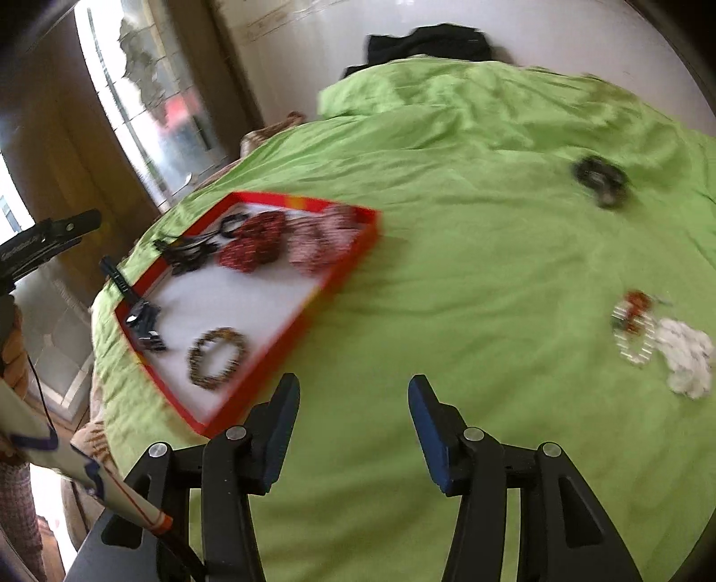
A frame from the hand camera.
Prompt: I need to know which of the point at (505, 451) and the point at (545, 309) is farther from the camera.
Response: the point at (545, 309)

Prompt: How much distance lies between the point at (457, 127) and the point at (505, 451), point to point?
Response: My estimate is 54.8 cm.

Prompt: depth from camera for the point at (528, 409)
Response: 15.0 cm, roughly.

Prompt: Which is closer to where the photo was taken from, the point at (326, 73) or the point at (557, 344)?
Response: It's the point at (557, 344).

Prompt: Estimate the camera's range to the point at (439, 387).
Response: The camera is 17.6 cm from the point at (439, 387).

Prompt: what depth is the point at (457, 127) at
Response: That's 41.9 cm.

